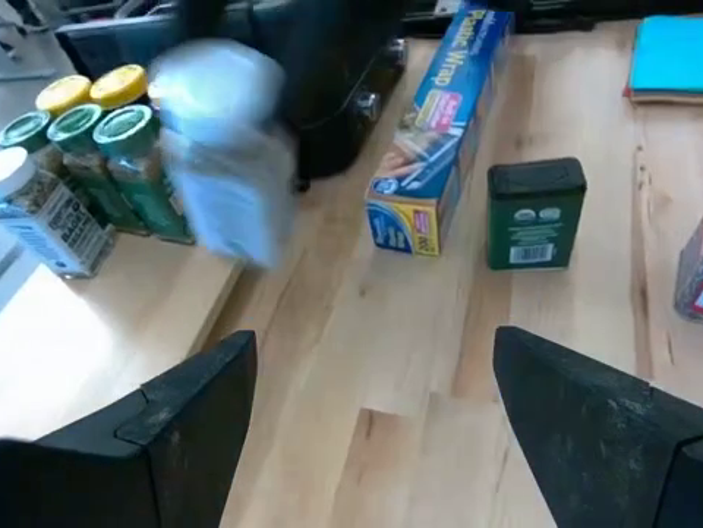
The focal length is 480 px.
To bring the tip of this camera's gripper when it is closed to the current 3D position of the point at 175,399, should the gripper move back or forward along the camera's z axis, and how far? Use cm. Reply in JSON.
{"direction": "back", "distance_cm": 4.0}

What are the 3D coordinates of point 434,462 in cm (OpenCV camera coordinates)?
(5.0, 12.1, 29.1)

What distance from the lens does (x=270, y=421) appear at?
1.075 feet

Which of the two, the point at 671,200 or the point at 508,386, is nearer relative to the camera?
the point at 508,386

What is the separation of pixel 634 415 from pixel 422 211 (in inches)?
11.70

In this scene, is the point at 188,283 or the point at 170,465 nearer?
the point at 170,465

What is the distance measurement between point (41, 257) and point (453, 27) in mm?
456

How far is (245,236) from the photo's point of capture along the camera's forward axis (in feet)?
0.743

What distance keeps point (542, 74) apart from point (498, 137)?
11.8cm

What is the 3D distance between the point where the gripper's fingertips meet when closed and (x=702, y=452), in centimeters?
6.4

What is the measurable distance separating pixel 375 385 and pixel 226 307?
149mm

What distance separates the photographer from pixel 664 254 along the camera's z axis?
1.155 ft

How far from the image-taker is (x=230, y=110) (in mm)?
174

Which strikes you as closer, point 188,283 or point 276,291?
point 188,283

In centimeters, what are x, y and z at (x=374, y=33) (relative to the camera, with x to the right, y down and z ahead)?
(2.2, -23.3, 48.1)

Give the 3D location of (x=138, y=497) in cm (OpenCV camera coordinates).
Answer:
(-2.5, 2.8, 5.5)

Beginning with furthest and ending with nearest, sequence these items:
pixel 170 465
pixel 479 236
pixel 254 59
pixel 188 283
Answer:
pixel 479 236 > pixel 188 283 > pixel 254 59 > pixel 170 465

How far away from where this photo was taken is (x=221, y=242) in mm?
239

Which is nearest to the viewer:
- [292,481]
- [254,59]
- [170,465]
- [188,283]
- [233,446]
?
[170,465]

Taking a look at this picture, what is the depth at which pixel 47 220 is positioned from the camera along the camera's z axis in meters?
0.342

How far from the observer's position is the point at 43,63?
3122 mm

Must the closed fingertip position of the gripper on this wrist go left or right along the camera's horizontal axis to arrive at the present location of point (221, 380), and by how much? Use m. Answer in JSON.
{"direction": "left", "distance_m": 0.027}

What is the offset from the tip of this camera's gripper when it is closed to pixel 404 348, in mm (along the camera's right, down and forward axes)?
(34, 41, 234)

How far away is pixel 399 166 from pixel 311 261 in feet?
0.362

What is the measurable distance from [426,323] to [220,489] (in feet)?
0.927

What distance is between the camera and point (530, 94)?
0.507 m

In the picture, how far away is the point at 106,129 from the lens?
0.328m
